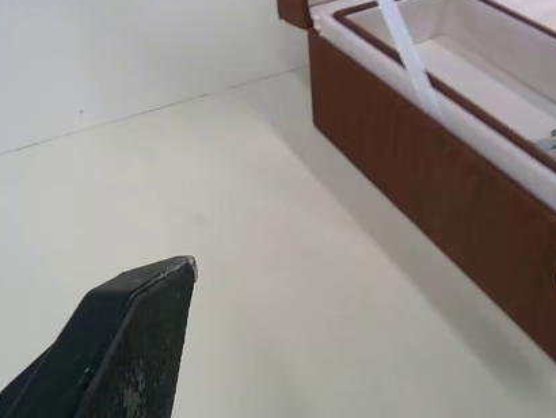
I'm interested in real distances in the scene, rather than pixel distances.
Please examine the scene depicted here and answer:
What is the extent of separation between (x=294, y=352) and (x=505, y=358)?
6.7 cm

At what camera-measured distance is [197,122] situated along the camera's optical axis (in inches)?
11.01

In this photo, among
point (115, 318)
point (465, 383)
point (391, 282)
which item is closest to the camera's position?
point (115, 318)

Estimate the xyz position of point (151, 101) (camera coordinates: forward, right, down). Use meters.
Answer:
(0.300, -0.068, -0.058)

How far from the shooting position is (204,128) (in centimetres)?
27.6

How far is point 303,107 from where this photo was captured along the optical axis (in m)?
0.283

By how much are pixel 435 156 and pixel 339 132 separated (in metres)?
0.070

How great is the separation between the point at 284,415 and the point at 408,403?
0.037 m

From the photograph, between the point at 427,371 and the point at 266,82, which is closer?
the point at 427,371

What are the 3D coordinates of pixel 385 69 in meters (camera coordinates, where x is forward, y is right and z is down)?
(0.196, 0.040, -0.051)

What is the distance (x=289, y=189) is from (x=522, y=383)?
0.122 meters

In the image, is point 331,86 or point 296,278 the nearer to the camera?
point 296,278

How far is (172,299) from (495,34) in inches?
7.79

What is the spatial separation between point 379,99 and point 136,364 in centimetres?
15.4

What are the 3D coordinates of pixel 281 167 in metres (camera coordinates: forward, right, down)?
(0.247, 0.002, -0.019)

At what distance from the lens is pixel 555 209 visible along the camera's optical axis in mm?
140

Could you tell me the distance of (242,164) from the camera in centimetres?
25.1

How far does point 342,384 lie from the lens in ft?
0.527

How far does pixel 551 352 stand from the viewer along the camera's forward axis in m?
0.158

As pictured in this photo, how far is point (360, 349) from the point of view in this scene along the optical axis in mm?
170

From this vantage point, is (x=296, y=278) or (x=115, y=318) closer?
(x=115, y=318)

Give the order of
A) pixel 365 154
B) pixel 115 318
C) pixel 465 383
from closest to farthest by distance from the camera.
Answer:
pixel 115 318 → pixel 465 383 → pixel 365 154

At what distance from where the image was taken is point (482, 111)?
16.5cm
